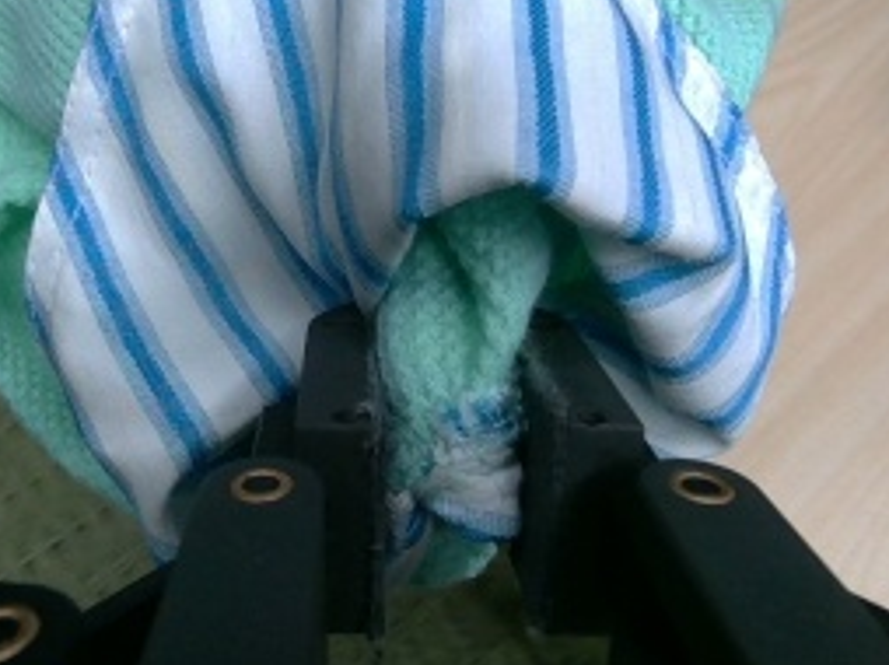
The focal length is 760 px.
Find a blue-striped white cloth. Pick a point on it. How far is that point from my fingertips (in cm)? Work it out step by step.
Where the fingertips would meet: at (432, 369), depth: about 11.4 cm
Blue-striped white cloth: at (365, 61), depth: about 7.7 cm
Ahead = object depth - fingertip depth = 7.7 - 11.4 = -3.7 cm
Right of the fingertips: about -1.0 cm
Down from the fingertips: about -3.4 cm
Straight-line distance = sqrt(ahead^2 + right^2 + down^2) = sqrt((-3.7)^2 + (-1.0)^2 + (-3.4)^2) = 5.1 cm
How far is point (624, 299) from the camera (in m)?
0.09
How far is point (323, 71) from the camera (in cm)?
8.6
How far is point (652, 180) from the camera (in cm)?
7.7
